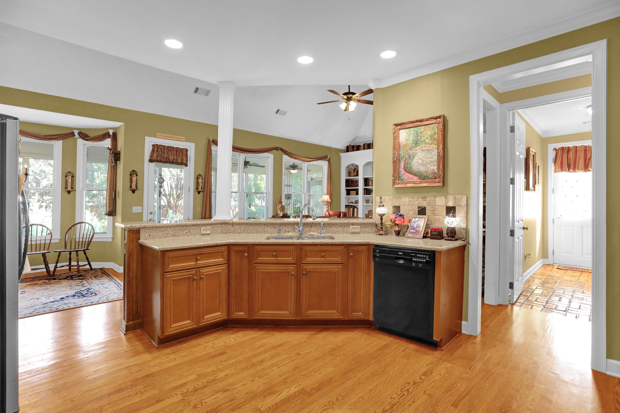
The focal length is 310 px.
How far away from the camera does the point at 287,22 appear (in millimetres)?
2738

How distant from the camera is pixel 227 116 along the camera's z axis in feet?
13.2

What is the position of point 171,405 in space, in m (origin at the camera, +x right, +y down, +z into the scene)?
(-0.90, 1.29, 2.05)

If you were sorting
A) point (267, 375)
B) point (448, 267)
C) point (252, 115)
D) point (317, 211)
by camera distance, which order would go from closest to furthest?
point (267, 375), point (448, 267), point (252, 115), point (317, 211)

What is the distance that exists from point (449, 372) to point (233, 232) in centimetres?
264

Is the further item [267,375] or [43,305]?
[43,305]

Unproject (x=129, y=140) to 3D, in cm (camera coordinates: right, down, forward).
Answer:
(-328, -120, 571)

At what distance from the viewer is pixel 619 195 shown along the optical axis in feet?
8.17

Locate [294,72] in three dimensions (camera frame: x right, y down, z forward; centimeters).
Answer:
(-18, -163, 381)

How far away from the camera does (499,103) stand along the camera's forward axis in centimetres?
396

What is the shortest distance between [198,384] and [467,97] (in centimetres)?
360

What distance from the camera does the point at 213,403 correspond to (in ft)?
6.81

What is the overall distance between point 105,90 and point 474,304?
6.11 m

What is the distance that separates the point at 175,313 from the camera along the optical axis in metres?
2.90

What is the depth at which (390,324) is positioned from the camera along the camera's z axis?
316cm

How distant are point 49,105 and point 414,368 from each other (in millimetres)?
6239

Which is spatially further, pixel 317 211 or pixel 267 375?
pixel 317 211

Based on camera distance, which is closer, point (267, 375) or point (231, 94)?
point (267, 375)

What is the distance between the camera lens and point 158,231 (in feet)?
10.9

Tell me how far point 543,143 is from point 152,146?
7.93m

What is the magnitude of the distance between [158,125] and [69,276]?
308 centimetres

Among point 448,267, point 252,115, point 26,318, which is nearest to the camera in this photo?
point 448,267

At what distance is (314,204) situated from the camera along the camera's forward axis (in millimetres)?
8711
